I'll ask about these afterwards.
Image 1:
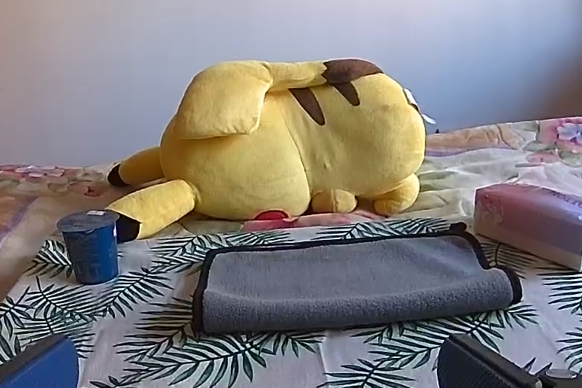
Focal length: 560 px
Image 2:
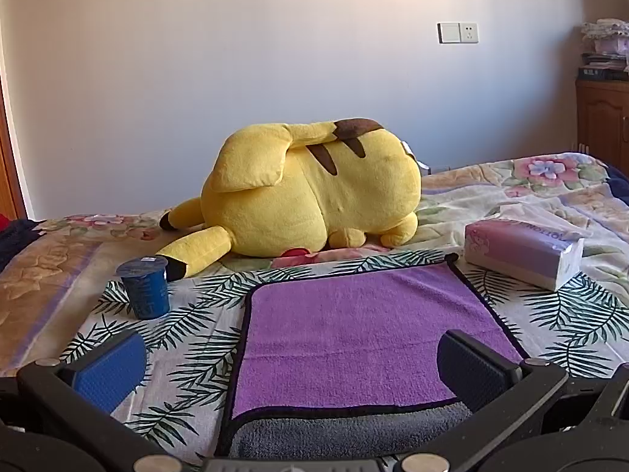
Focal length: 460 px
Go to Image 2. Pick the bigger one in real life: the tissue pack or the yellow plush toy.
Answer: yellow plush toy
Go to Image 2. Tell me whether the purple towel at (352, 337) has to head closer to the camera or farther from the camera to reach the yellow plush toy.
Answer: farther
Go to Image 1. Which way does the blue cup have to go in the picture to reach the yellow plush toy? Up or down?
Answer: up
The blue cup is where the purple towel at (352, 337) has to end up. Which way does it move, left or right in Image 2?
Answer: left
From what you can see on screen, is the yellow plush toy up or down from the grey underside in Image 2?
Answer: up
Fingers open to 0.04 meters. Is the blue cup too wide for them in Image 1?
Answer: yes
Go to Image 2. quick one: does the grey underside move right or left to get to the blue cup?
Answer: left
